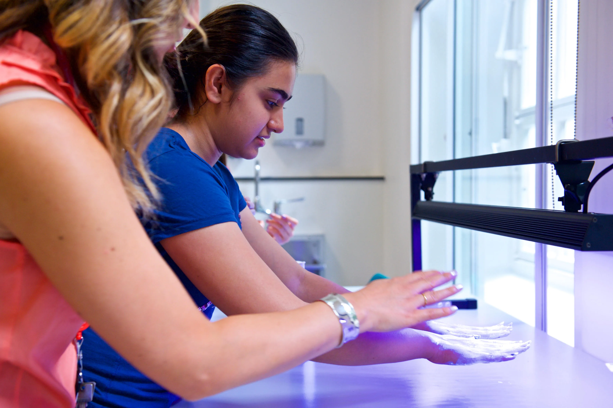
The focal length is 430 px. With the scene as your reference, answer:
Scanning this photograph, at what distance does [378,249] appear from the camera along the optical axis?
2936 mm

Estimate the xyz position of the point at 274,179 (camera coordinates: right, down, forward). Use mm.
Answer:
(-213, -162, 2877)

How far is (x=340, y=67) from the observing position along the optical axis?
9.73 ft

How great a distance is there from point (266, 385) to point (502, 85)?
169cm

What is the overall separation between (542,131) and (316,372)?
0.90m

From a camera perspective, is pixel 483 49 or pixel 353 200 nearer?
pixel 483 49

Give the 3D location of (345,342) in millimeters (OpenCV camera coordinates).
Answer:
(54, 191, 597)

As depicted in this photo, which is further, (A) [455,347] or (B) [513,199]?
(B) [513,199]

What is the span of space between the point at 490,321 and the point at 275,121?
813 mm

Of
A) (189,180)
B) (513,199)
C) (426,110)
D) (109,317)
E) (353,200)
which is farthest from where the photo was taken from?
(353,200)

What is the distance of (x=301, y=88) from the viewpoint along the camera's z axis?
2.86 metres

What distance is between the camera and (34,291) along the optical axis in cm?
47

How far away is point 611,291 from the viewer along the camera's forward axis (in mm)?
934

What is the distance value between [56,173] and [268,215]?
2.11 m

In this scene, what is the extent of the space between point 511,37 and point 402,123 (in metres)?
0.77

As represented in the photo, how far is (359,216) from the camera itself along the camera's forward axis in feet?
9.60

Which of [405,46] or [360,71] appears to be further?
[360,71]

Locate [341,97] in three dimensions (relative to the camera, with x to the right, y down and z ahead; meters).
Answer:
(0.24, -0.73, 2.97)

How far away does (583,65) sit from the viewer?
100cm

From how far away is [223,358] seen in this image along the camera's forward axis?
1.45 feet

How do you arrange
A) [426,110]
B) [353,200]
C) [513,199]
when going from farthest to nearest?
[353,200], [426,110], [513,199]

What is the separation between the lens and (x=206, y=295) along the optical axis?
67cm

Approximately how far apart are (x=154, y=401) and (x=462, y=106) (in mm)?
1952
